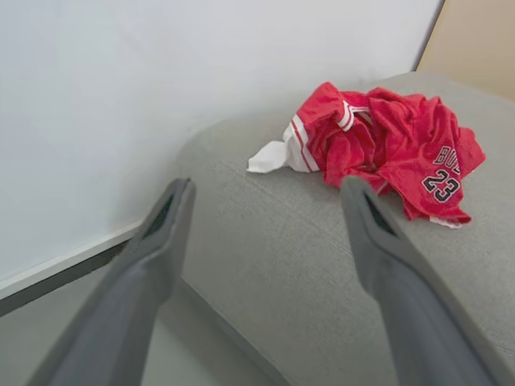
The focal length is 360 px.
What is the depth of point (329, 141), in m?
0.451
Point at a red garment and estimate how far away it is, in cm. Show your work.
Pixel: (382, 136)
Edge pixels: (289, 125), (472, 170)
Size in pixels = sqrt((472 - 289)^2 + (170 - 125)^2) = 188 px
Real size ≈ 23.1 cm
Depth = focal length * real size / size in pixels = 360 * 23.1 / 188 = 44.2 cm
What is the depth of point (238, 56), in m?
0.729
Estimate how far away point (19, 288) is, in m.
0.573
